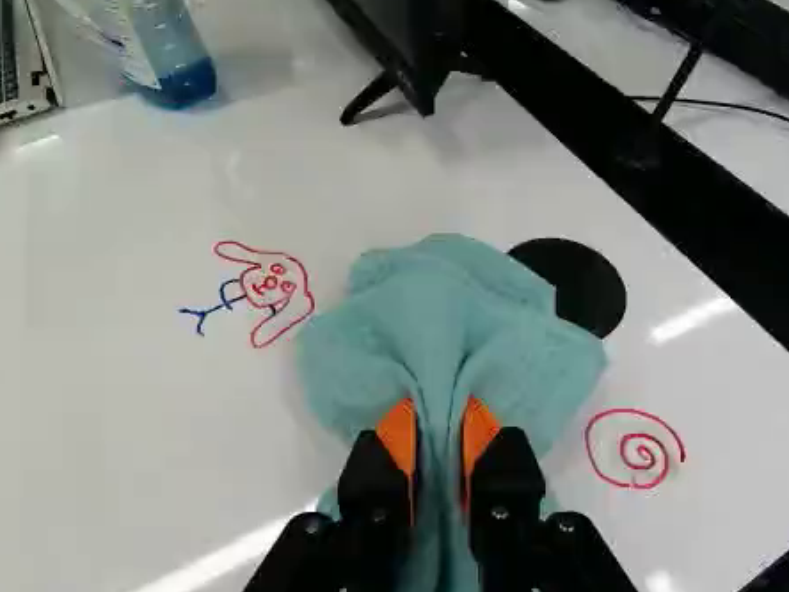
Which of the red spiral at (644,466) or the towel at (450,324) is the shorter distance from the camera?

the towel

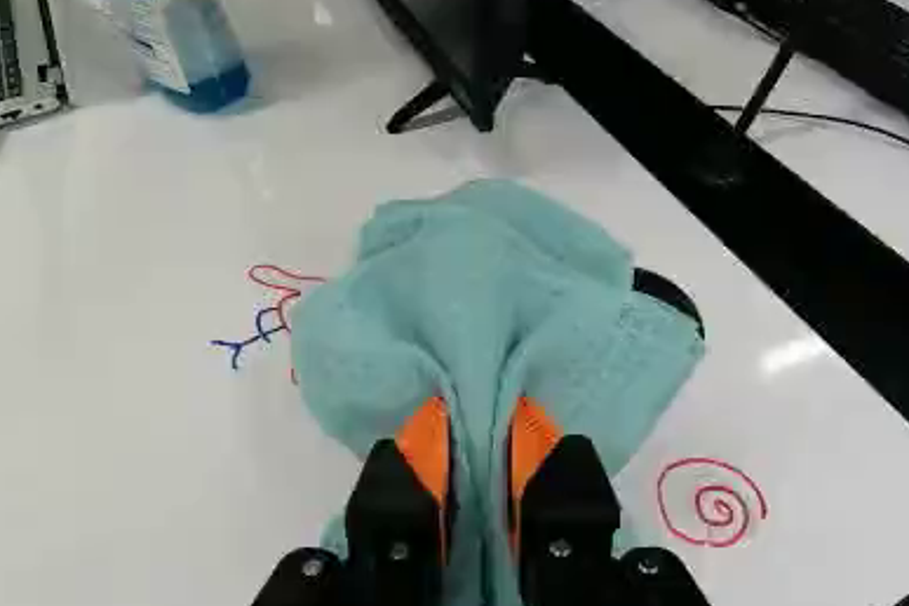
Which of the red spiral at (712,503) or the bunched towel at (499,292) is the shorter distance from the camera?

the bunched towel

